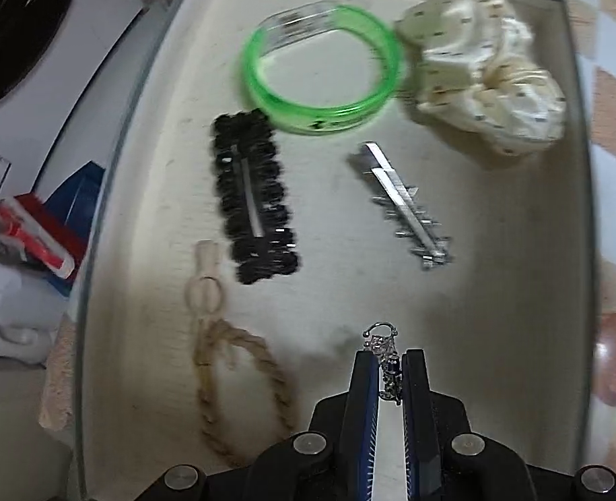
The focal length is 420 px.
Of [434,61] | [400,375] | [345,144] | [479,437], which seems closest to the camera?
[479,437]

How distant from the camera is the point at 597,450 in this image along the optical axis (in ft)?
0.52

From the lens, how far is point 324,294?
0.18m

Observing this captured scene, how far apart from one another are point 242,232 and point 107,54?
0.94 m

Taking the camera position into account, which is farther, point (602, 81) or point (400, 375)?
point (602, 81)

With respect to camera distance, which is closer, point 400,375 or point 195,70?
point 400,375

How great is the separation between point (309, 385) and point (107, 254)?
0.339ft

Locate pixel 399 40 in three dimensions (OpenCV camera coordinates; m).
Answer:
(0.046, -0.115, 0.203)

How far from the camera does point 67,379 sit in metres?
0.18

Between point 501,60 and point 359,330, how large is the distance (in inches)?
5.68

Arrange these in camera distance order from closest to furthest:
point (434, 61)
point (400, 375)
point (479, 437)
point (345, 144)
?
1. point (479, 437)
2. point (400, 375)
3. point (434, 61)
4. point (345, 144)

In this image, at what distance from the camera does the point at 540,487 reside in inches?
2.36

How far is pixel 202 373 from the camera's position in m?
0.17

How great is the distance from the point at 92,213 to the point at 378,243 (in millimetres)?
790

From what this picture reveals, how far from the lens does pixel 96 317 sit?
159mm

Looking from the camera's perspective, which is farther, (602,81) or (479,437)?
(602,81)

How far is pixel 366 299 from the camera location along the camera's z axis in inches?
6.96

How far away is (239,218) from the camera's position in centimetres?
17.9

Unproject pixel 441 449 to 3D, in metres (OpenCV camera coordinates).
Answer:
(0.026, 0.041, 0.075)

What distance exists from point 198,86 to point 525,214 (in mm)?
180

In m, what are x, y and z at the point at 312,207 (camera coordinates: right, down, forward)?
(0.002, -0.019, 0.185)

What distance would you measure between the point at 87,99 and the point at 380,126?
3.050ft

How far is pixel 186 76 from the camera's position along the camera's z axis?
205mm
